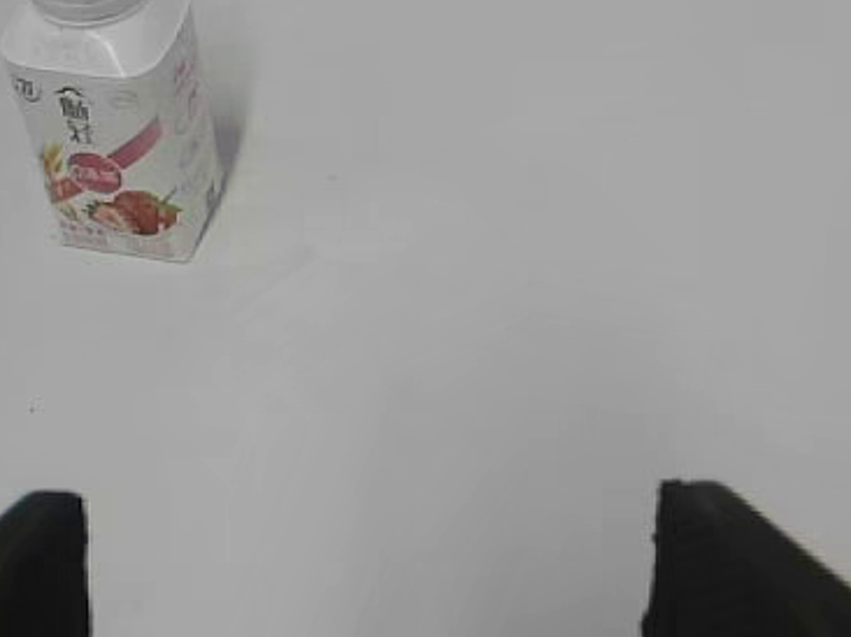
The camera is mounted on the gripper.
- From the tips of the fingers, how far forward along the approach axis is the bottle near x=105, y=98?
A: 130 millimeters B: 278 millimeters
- B
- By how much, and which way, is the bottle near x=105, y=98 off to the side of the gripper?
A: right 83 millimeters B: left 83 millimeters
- B
